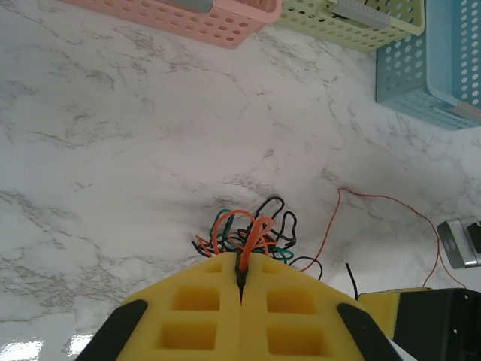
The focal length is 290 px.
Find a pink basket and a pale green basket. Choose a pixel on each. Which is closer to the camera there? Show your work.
Pink basket: at (231, 20), depth ≈ 27.1 cm
Pale green basket: at (361, 26), depth ≈ 35.4 cm
Comparison: 27.1 < 35.4
Closer: pink basket
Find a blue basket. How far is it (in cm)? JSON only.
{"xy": [438, 93], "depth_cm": 36.1}
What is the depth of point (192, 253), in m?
0.294
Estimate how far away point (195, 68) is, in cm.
31.2
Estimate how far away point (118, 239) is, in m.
0.265
